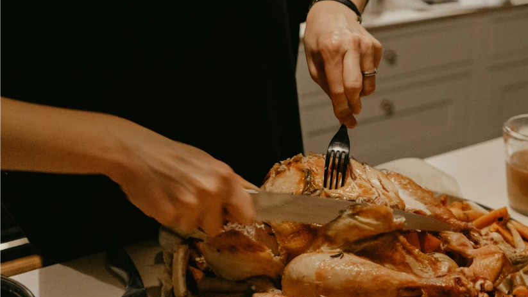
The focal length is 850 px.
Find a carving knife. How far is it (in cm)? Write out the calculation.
Position in the image: (324, 211)
Endpoints: (253, 203), (449, 225)
Size in pixels = √((449 − 253)² + (225 − 203)²) = 197 px
True size ≈ 19.1 cm
Depth = focal length × true size / size in pixels = 850 × 19.1 / 197 = 82.4 cm
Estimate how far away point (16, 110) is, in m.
0.696
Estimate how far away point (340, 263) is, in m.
0.834
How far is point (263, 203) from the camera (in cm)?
80.3
